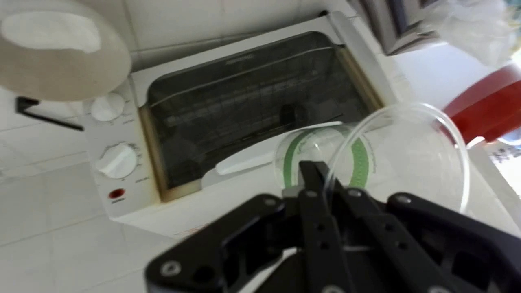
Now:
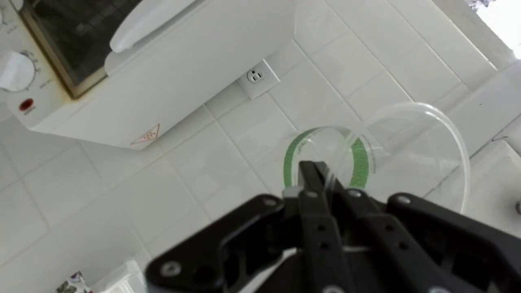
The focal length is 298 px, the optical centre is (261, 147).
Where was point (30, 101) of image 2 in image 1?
[121, 191]
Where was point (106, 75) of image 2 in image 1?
[200, 189]
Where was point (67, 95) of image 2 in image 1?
[158, 196]
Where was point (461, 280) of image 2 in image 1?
on the gripper
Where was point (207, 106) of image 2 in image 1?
hidden
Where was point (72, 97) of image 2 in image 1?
[162, 200]
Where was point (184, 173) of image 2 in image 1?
hidden
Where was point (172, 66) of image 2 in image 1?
[252, 187]
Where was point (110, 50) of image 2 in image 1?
[213, 169]
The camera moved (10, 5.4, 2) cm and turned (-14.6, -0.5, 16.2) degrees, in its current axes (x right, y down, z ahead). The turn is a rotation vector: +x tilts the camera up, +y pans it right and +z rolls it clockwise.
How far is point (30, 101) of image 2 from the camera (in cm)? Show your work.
Same point in image 1: (121, 191)
Lens distortion: small
Without the rotation = (121, 191) rotated by (14.6, 0.5, -16.2) degrees = (134, 152)
Parallax in x = 134 - 30 = 104 px
Pixels from centre = 134 - 261 = -127 px
Depth = (focal length * move right - pixels from centre * move ahead) / parallax = (298 * 10 - (-127) * 2) / 104 = (2980 - (-254)) / 104 = 3234 / 104 = 31.1 cm
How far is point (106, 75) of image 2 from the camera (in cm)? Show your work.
Same point in image 1: (200, 189)
Lens distortion: small
Without the rotation = (200, 189) rotated by (14.6, 0.5, -16.2) degrees = (207, 129)
Parallax in x = 207 - 106 = 101 px
Pixels from centre = 207 - 261 = -54 px
Depth = (focal length * move right - pixels from centre * move ahead) / parallax = (298 * 10 - (-54) * 2) / 101 = (2980 - (-108)) / 101 = 3088 / 101 = 30.6 cm
